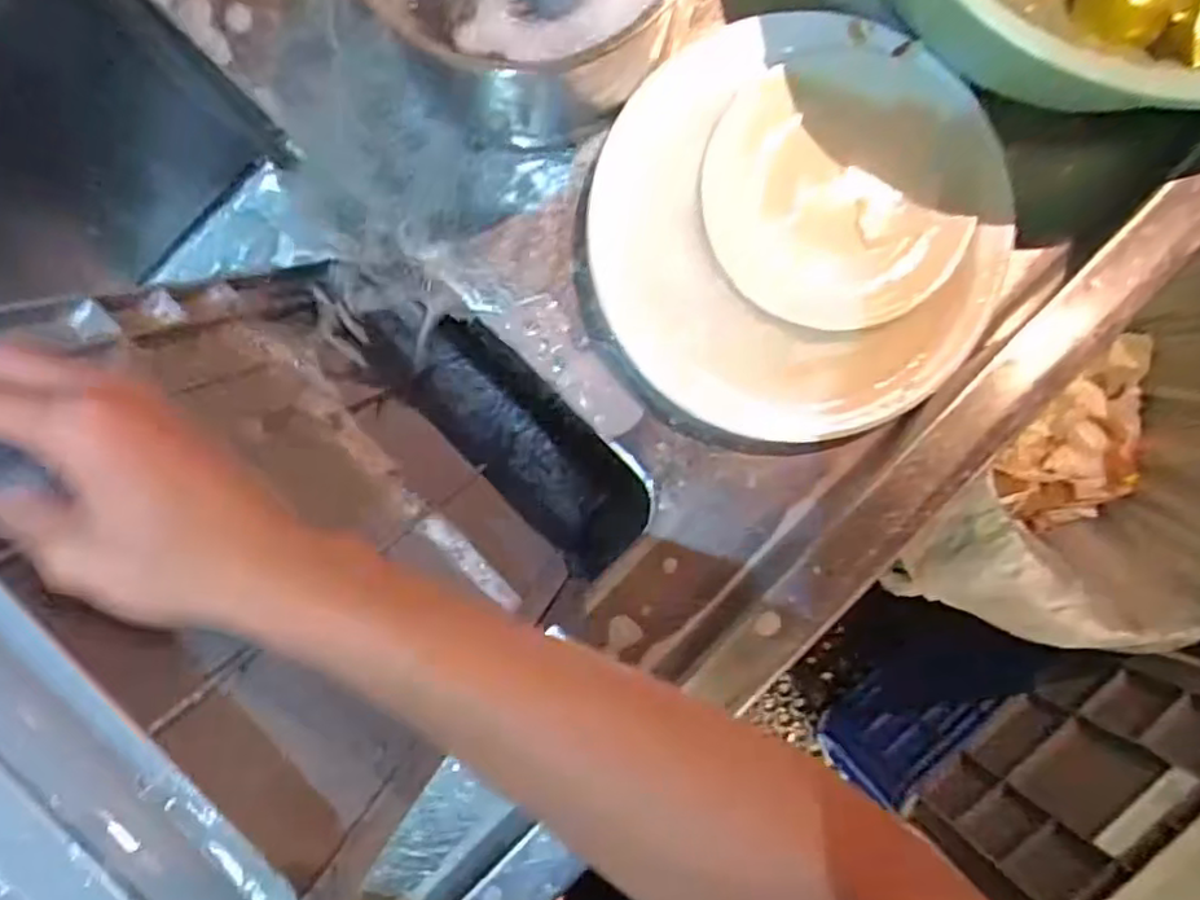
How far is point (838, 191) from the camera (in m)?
0.43
